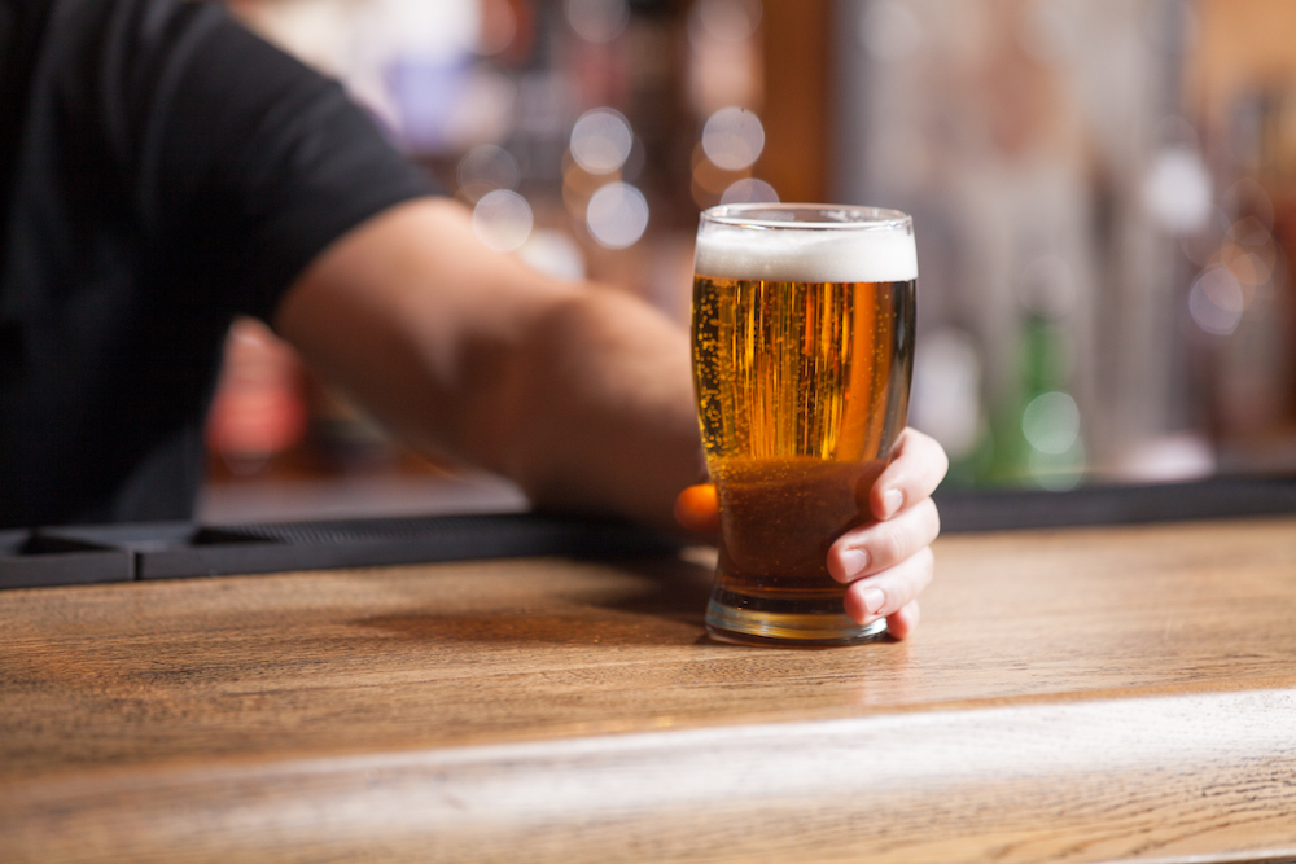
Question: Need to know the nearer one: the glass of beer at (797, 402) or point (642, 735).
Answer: point (642, 735)

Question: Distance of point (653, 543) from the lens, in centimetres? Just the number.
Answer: 84.1

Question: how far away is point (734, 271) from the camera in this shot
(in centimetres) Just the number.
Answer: 66.9

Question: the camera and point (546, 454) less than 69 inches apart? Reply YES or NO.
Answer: YES

